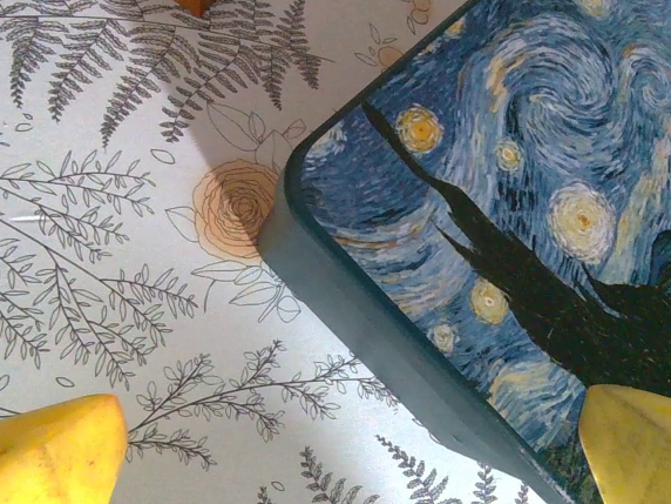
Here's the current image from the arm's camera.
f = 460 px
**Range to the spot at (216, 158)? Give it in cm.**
17.8 cm

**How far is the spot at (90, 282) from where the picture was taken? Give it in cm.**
15.8 cm

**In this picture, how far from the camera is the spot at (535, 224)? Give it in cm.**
12.3 cm

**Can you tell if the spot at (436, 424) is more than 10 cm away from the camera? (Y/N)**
Y

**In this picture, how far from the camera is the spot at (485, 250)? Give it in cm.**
11.8 cm

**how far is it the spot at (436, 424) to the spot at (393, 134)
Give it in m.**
0.105 m

